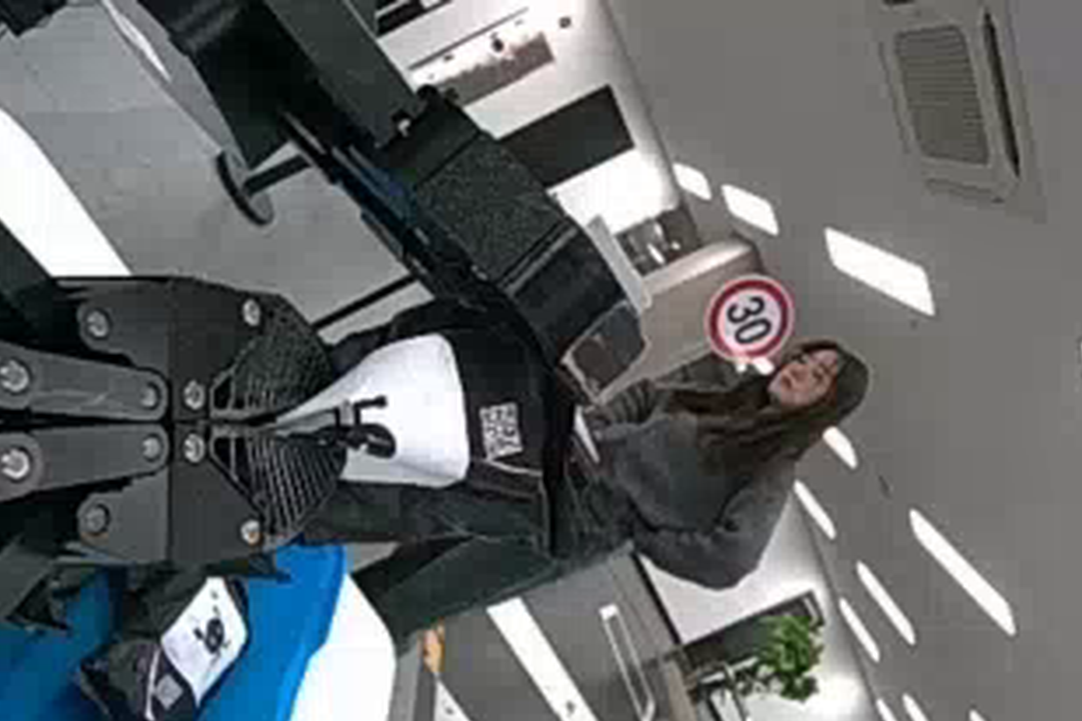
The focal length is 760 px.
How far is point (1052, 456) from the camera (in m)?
3.422
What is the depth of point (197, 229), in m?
2.663
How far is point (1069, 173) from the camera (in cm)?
256.2
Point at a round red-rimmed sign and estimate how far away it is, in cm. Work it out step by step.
Position in the image: (754, 313)
Edge pixels: (709, 318), (793, 318)
Size in pixels = 793 - 709 = 84 px
Actual size: about 45.1 cm
Distance = focal length * actual size / size in pixels = 760 * 45.1 / 84 = 408.0 cm
